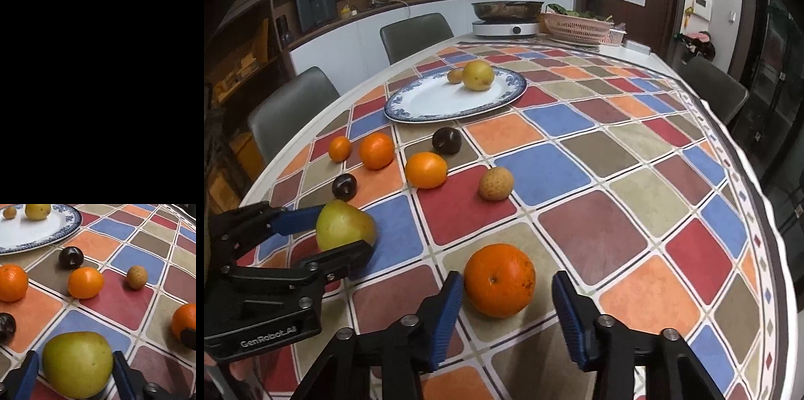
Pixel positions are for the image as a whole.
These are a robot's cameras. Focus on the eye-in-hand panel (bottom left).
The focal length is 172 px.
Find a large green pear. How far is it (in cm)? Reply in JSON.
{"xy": [78, 364], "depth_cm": 9.4}
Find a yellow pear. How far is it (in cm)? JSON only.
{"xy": [37, 207], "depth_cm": 25.7}
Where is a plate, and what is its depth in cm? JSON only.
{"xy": [9, 239], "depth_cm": 24.5}
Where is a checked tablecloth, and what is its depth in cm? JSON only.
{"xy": [118, 244], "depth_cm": 24.7}
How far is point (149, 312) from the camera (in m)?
0.171
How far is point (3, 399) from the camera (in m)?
0.069
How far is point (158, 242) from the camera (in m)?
0.266
